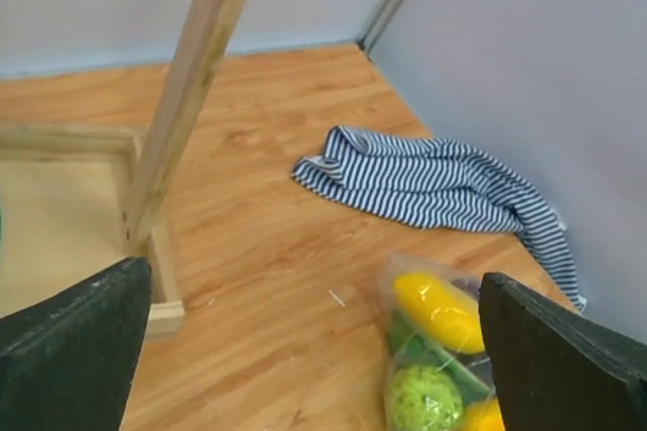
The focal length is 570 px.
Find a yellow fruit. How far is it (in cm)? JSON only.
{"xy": [444, 313], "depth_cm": 59.5}
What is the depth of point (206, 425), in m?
0.524
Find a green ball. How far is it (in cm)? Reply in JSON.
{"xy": [422, 397], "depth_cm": 56.2}
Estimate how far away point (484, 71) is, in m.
0.948
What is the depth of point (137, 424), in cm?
49.9
